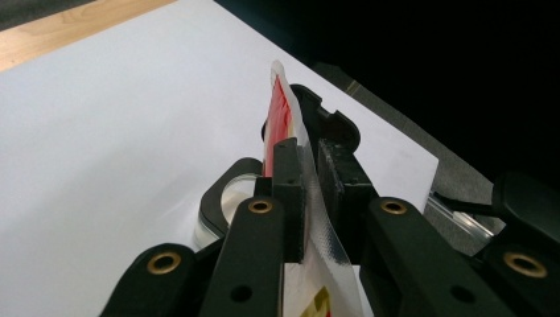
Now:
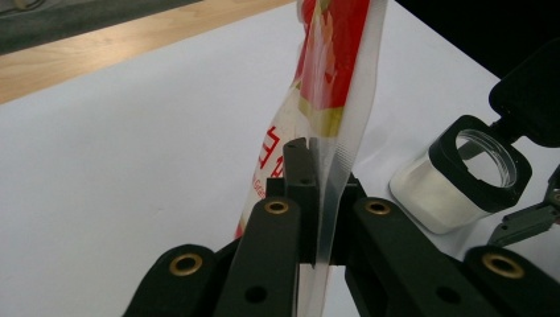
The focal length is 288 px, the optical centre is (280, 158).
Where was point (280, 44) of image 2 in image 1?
[80, 85]
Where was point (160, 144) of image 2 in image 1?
out of view
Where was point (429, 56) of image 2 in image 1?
[263, 72]
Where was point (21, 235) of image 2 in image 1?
out of view
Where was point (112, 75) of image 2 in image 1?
out of view
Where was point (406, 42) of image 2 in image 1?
[238, 61]
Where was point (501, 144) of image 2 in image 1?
hidden
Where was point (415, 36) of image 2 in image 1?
[250, 52]
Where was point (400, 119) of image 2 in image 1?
[221, 151]
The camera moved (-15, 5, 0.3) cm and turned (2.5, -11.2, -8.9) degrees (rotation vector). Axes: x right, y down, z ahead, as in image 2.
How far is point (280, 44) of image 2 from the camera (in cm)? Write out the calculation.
Match in image 1: (80, 85)
Lens distortion: small
With the camera's turn undone = (80, 85) rotated by (-2.5, 11.2, 8.9) degrees = (167, 82)
Shift in x = 167 - 280 = -113 px
Pixels from centre = 167 - 280 = -113 px
Depth = (focal length · move right - pixels from centre · move ahead) / shift = (288 · (-15) - (-113) · 0.3) / (-113) = (-4320 - (-33.9)) / (-113) = -4286.1 / (-113) = 37.9 cm
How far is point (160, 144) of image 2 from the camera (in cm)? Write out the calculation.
Match in image 1: out of view, so can't triangulate
Depth by eye ≈ 26.0 cm
